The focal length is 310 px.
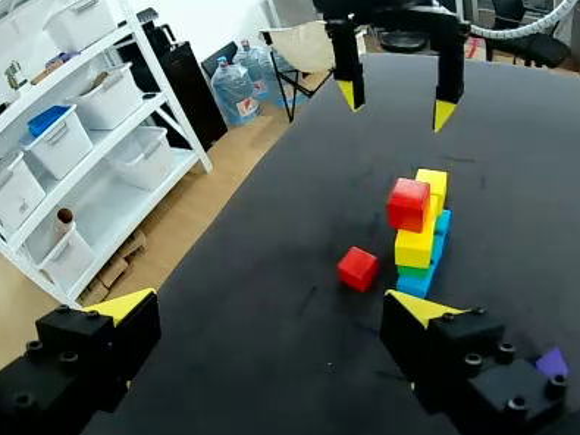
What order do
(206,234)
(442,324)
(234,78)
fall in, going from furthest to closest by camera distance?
(234,78) → (206,234) → (442,324)

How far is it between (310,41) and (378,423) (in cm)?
156.7

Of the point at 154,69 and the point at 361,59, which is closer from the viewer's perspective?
the point at 361,59

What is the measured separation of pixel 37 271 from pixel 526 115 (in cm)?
169.8

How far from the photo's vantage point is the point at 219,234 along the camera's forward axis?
41.9 cm

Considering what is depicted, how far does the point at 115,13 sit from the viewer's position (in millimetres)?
1109

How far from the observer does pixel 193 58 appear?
1604mm

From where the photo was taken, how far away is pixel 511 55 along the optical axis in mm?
1296

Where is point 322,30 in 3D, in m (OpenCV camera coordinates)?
(0.172, -0.899, 1.298)

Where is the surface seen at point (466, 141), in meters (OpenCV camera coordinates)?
(0.272, -0.107, 0.409)

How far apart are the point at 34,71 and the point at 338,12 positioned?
170.5cm

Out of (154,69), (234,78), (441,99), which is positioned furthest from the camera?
(234,78)

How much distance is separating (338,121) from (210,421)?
49.0 centimetres

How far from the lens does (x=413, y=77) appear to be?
0.566m

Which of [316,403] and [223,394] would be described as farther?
[223,394]

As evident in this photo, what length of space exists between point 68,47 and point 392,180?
1.389 meters

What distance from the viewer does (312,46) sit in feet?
4.593

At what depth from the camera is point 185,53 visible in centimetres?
155.6

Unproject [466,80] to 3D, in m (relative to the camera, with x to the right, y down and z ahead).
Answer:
(0.369, -0.268, 0.516)

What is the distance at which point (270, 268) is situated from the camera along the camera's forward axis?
36.4 centimetres

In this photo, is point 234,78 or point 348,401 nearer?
point 348,401

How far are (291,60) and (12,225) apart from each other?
63.62 inches

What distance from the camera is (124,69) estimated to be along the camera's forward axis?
1154 mm
